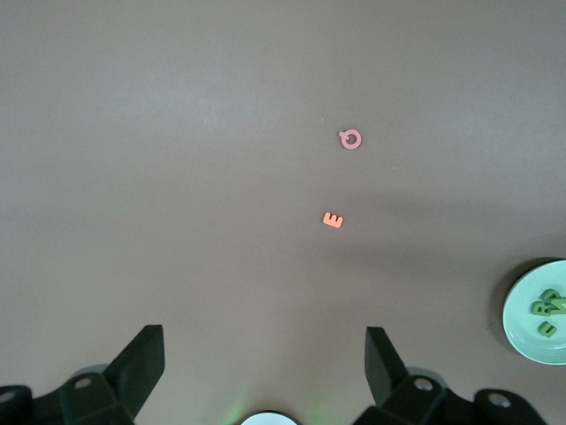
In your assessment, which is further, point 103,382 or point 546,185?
point 546,185

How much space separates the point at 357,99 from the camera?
0.576m

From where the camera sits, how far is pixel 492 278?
620mm

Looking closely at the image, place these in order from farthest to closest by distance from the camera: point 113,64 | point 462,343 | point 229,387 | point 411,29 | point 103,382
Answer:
point 229,387
point 462,343
point 113,64
point 411,29
point 103,382

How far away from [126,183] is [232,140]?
21.5 centimetres

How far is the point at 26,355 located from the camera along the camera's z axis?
720mm

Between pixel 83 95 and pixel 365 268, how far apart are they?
59.7 cm

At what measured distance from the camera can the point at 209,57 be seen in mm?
579

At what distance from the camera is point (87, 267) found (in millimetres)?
671

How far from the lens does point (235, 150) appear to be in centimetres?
60.7

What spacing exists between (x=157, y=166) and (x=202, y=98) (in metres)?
0.145

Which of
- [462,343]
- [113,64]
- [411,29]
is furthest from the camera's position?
[462,343]

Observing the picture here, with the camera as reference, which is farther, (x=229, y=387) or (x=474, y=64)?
(x=229, y=387)

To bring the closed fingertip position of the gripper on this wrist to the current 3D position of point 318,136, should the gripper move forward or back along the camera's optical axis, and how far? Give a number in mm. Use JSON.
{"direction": "forward", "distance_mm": 428}

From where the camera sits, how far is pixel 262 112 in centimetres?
59.1

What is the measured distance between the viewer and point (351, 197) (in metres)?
0.609

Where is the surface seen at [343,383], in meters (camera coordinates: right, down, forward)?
(0.115, 0.335, 0.682)

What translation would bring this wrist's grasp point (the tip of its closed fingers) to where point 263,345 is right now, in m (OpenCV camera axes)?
(-0.033, 0.194, 0.514)

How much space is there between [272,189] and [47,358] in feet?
1.978

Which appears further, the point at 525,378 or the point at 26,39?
the point at 525,378

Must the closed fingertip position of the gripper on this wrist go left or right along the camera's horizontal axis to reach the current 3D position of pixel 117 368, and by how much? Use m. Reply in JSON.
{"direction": "left", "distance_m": 0.047}

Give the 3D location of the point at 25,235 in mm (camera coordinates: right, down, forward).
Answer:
(-511, 37, 666)

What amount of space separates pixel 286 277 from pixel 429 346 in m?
0.307

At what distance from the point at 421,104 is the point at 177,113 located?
1.374 feet

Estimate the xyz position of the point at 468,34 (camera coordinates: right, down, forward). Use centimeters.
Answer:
(29.3, -29.1, 54.6)

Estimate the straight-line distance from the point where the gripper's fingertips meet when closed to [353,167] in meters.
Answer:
0.476

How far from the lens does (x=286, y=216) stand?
0.624 metres
